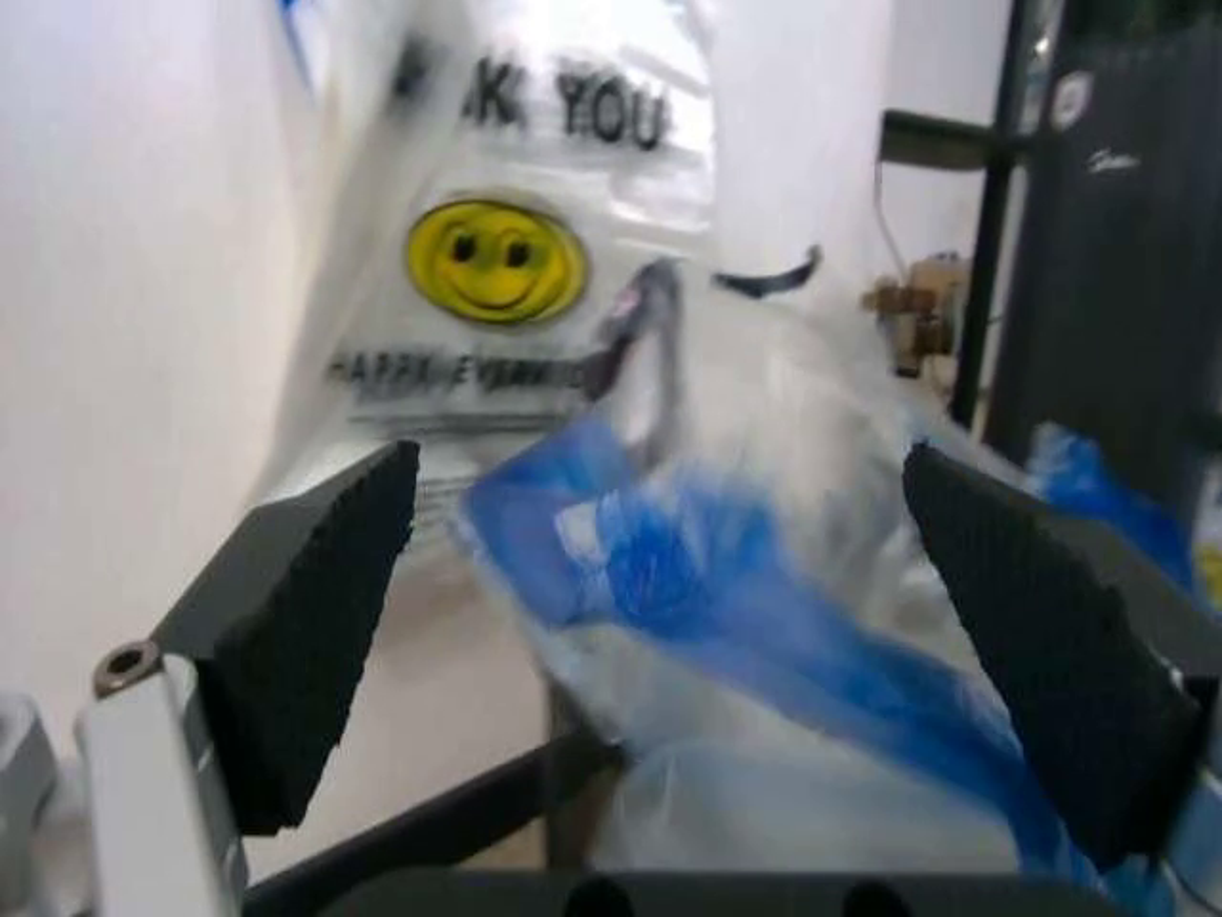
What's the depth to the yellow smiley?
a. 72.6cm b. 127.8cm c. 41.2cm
c. 41.2cm
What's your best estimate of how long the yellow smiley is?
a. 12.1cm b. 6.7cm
a. 12.1cm
